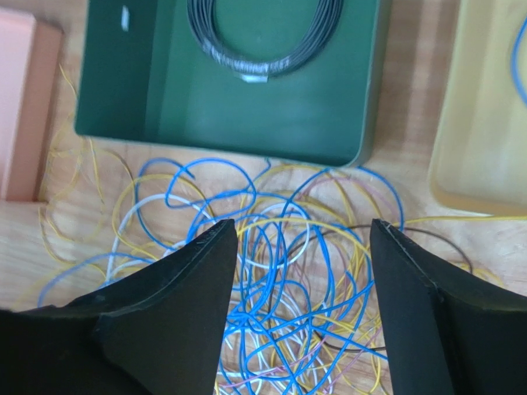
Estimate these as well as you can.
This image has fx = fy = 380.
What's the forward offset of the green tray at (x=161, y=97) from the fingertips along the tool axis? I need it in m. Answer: 0.172 m
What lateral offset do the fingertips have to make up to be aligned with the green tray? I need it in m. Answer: 0.117 m left
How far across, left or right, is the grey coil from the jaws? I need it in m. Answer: 0.077 m left
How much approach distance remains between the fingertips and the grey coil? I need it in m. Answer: 0.199 m
